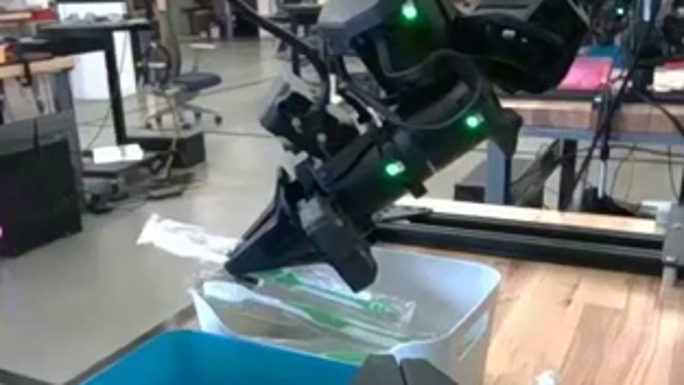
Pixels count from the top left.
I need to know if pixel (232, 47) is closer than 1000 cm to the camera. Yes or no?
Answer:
yes
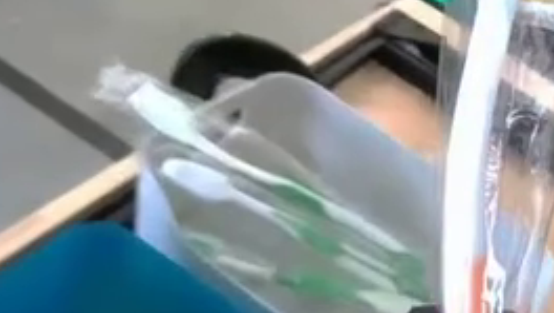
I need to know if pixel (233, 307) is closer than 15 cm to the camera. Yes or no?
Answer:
no
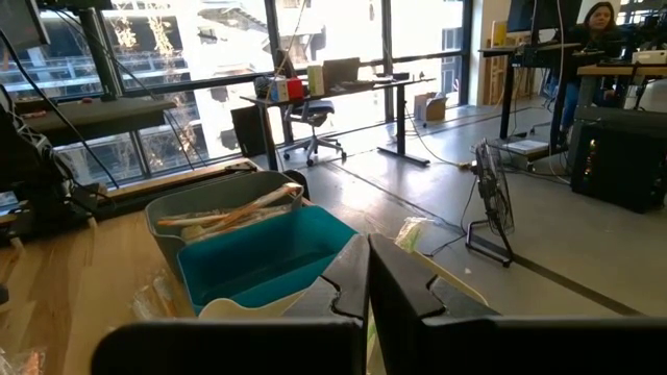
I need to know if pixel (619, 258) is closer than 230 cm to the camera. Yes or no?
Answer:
yes
